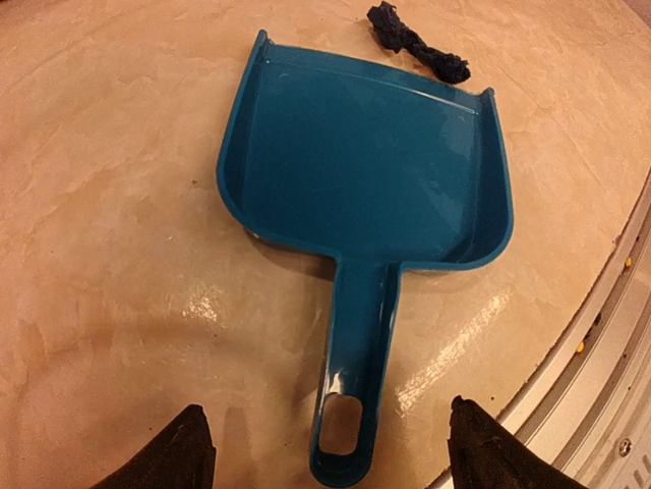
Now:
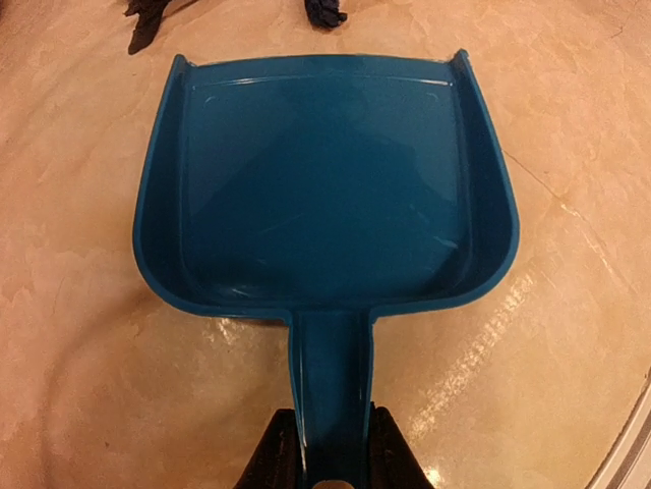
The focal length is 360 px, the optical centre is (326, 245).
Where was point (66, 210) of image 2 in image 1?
[201, 36]
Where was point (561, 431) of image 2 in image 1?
[552, 248]
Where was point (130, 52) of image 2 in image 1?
out of view
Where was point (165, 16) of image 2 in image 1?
out of view
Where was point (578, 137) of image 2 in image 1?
[557, 85]
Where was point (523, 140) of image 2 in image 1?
[519, 73]
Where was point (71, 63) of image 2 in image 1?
out of view
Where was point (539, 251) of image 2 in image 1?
[528, 129]
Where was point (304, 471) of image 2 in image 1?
on the gripper
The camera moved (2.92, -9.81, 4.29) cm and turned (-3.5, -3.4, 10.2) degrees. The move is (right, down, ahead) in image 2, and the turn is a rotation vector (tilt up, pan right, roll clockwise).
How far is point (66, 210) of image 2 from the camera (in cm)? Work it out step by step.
Same point in image 1: (201, 36)
Lens distortion: too large to triangulate
Estimated depth ≈ 12.4 cm
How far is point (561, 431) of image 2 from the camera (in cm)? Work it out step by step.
Same point in image 1: (552, 248)
Lens distortion: too large to triangulate
Estimated depth ≈ 10.3 cm
